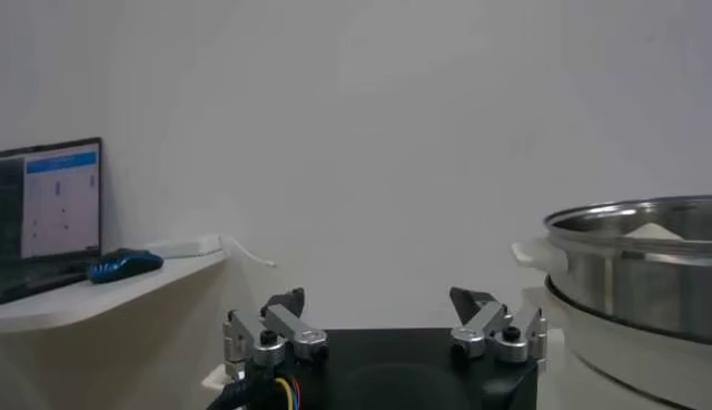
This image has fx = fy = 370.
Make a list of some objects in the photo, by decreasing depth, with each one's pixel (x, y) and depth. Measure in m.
black laptop: [51, 196]; 0.752 m
blue computer mouse: [118, 264]; 0.502 m
metal steamer pot: [646, 265]; 0.274 m

